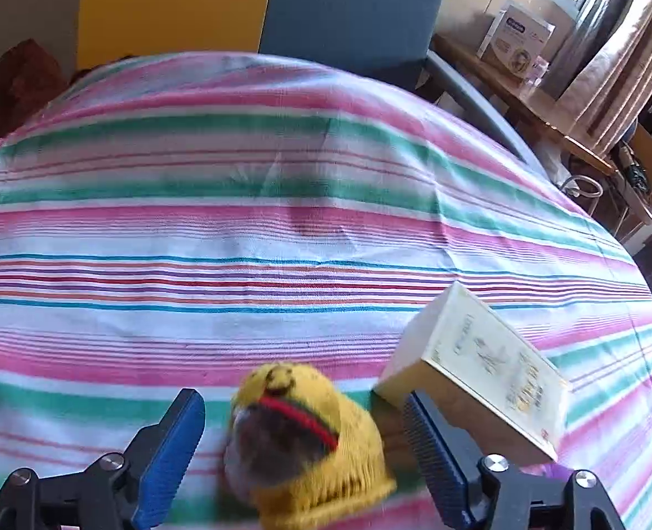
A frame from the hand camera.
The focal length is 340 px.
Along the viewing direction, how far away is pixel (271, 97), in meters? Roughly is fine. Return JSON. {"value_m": 0.21}
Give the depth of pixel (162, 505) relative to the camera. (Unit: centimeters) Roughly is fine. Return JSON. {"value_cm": 6}
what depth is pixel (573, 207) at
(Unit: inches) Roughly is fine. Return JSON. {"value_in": 15}
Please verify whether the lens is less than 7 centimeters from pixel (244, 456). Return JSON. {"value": false}
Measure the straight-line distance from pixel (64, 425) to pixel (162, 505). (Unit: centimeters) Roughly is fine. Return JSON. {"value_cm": 8}
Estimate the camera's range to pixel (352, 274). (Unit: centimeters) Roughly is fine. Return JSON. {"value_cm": 20}
